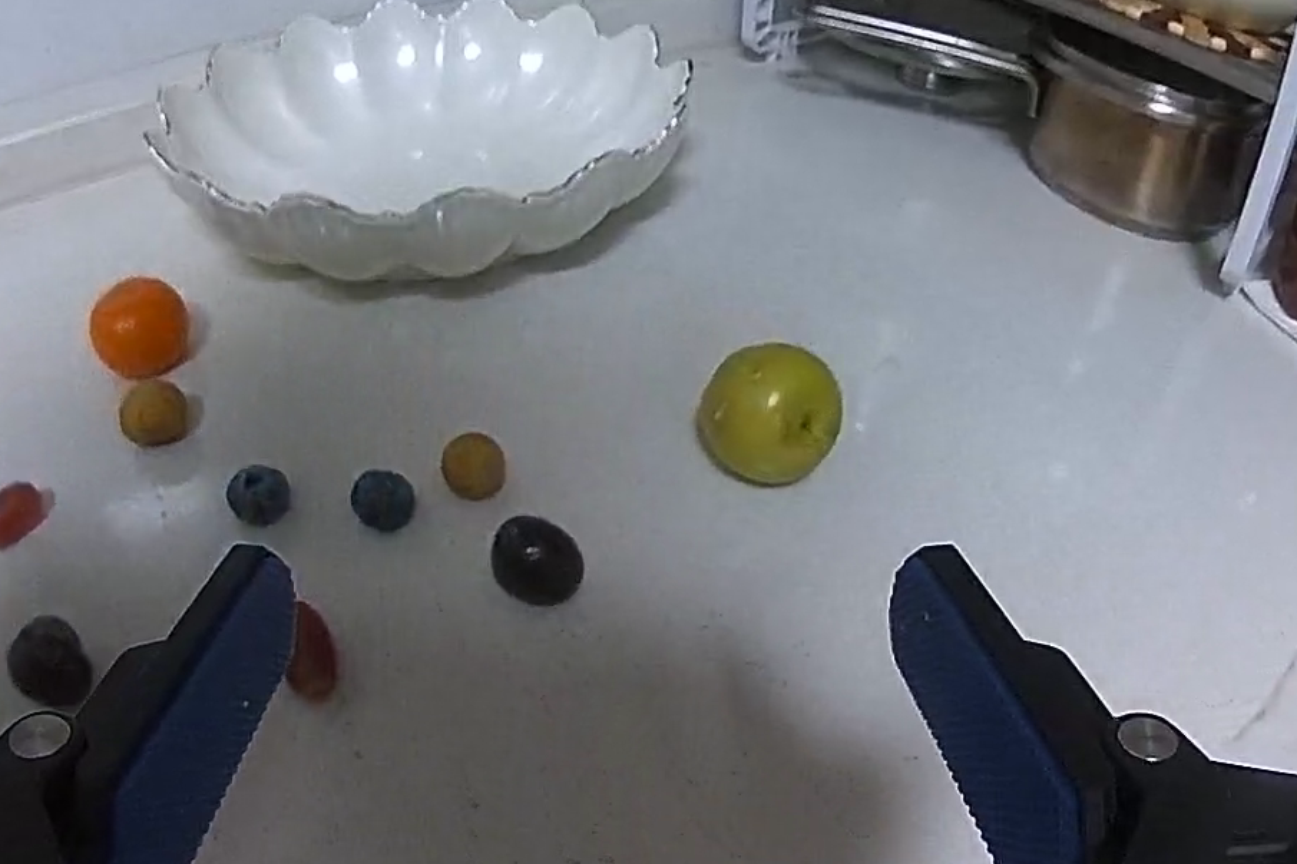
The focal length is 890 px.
Input: Which of the two, the plum at x=538, y=558 or the green apple at x=770, y=410, is physically smaller?
Output: plum
Input: In this photo, with respect to the green apple at x=770, y=410, does the white scalloped bowl at x=424, y=224 appear left or right?
Output: left
Input: If someone slid the plum at x=538, y=558 over to the green apple at x=770, y=410, would it travel up or down in the frame?
Output: up
Input: Moving the green apple at x=770, y=410 horizontally to reach the plum at x=538, y=558: right or left?
Output: left
Input: In the frame, which way do you look from the white scalloped bowl at x=424, y=224 to find the green apple at x=770, y=410: down or up?
Output: down
